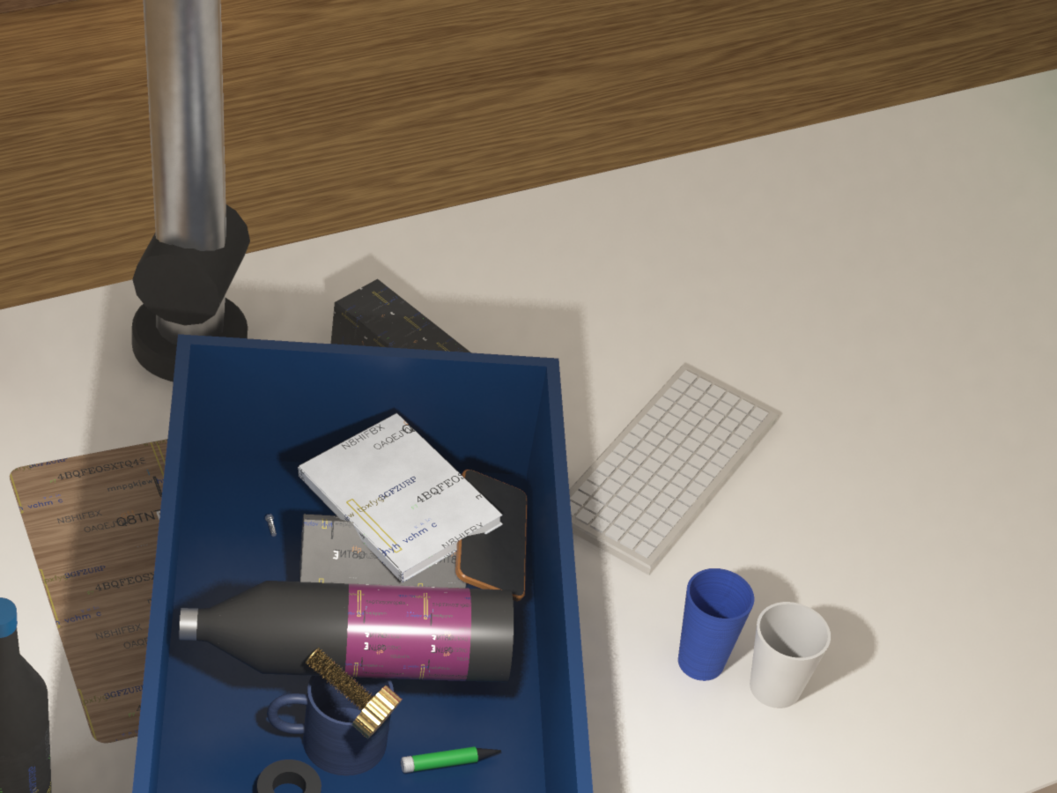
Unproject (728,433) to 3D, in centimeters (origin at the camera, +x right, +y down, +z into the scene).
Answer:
(22.8, 4.3, 252.0)

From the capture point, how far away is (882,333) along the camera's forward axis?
8.875ft

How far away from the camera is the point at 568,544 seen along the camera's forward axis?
7.083 ft

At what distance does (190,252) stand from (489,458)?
0.39 metres

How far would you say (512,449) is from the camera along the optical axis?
7.947 ft

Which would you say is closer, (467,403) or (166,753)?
(166,753)

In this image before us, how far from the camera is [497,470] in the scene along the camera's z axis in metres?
2.44

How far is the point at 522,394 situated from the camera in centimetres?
236.3

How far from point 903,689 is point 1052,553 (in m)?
0.29

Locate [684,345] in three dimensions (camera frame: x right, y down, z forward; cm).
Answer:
(18.7, -6.0, 264.3)

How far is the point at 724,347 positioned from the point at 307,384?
0.56m

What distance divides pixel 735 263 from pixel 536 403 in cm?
49.7

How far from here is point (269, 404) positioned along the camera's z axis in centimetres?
235.7

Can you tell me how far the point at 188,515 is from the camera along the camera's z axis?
2.35 m

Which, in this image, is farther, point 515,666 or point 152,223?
point 152,223

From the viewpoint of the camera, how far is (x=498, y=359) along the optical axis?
7.659 ft
